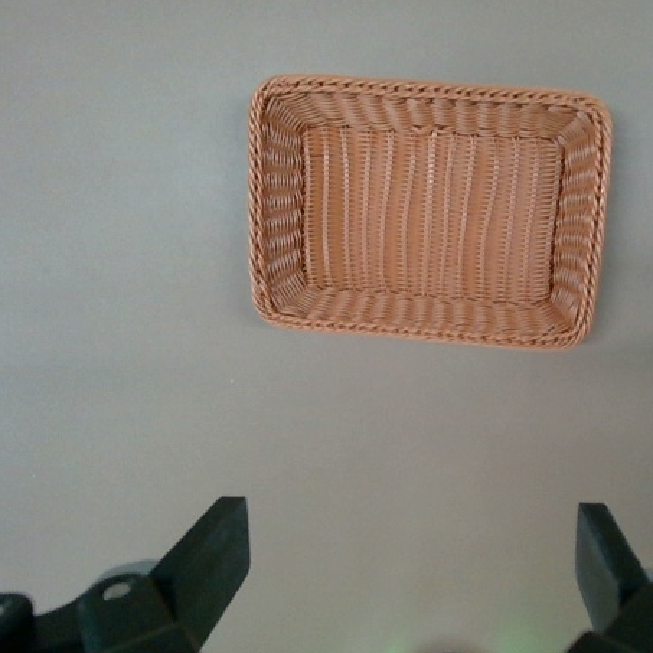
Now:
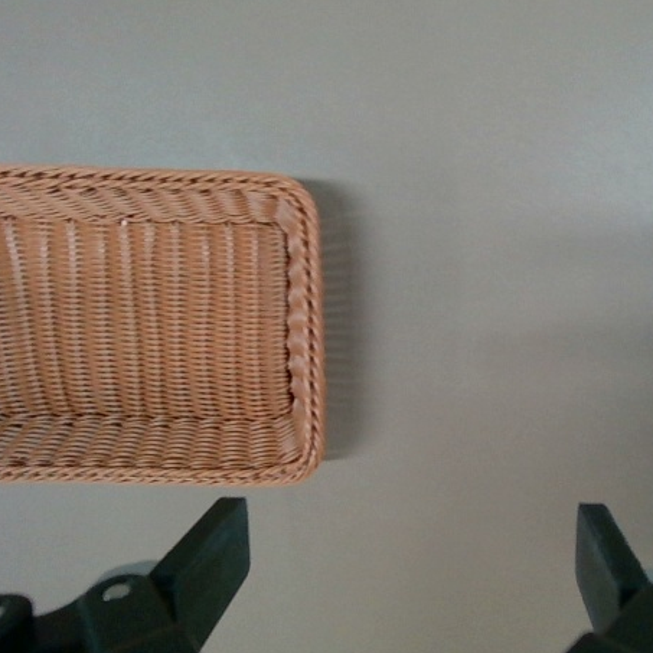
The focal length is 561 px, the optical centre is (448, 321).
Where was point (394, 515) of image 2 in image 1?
[619, 394]
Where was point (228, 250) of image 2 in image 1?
[514, 159]
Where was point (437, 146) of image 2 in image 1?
out of view
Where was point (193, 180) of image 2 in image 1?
[515, 95]
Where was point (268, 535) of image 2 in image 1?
[513, 403]
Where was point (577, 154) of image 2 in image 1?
out of view
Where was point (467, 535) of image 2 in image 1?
out of view
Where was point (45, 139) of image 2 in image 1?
[378, 64]
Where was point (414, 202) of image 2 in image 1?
out of view
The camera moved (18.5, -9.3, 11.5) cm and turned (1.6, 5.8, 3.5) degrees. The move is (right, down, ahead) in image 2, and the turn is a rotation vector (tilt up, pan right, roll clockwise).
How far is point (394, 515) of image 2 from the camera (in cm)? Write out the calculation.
Same point in image 1: (619, 394)
Lens distortion: small
Corrected for the turn = (619, 394) rotated by (-1.6, -5.8, -3.5) degrees = (564, 399)
Parallax in x = 564 - 394 = 170 px
Pixels from centre = 564 - 448 = 116 px
Depth = (focal length × move right - pixels from centre × move ahead) / parallax = (561 × 18.5 - 116 × 11.5) / 170 = (10378.5 - 1334) / 170 = 9044.5 / 170 = 53.2 cm
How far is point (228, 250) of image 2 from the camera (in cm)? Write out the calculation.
Same point in image 1: (514, 159)
Lens distortion: small
Corrected for the turn = (514, 159) rotated by (-1.6, -5.8, -3.5) degrees = (447, 175)
Parallax in x = 447 - 228 = 219 px
Pixels from centre = 447 - 448 = -1 px
Depth = (focal length × move right - pixels from centre × move ahead) / parallax = (561 × 18.5 - (-1) × 11.5) / 219 = (10378.5 - (-11.5)) / 219 = 10390 / 219 = 47.4 cm
